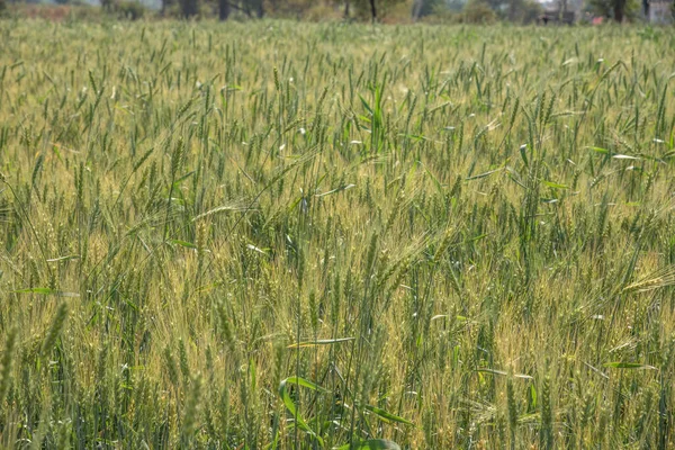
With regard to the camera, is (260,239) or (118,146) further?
(118,146)

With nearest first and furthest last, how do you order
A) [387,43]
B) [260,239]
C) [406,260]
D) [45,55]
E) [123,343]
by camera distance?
1. [406,260]
2. [123,343]
3. [260,239]
4. [45,55]
5. [387,43]

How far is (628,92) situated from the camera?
3.84 meters

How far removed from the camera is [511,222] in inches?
84.7

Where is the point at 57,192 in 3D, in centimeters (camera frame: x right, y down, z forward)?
(-79, -9, 205)

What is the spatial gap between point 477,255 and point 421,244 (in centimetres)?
51

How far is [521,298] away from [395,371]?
47 centimetres

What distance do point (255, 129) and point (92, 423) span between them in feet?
6.17

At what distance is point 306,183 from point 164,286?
31.9 inches

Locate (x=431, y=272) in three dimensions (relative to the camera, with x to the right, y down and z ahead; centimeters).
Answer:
(21, 11, 164)

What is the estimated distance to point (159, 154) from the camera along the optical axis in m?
2.20

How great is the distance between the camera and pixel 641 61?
18.5 feet

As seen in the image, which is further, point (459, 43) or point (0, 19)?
point (0, 19)

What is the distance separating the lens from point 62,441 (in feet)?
2.95

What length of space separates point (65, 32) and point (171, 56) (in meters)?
5.65

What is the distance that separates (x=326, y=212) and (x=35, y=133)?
5.77 ft

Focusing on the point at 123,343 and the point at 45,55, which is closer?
the point at 123,343

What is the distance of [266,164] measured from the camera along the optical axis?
253 centimetres

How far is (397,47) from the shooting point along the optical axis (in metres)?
8.21

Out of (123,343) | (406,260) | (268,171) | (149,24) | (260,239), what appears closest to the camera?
(406,260)

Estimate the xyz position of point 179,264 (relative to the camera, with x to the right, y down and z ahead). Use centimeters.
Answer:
(-39, 10, 180)

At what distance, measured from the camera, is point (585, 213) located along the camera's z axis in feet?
6.81

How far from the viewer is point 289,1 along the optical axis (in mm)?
52750
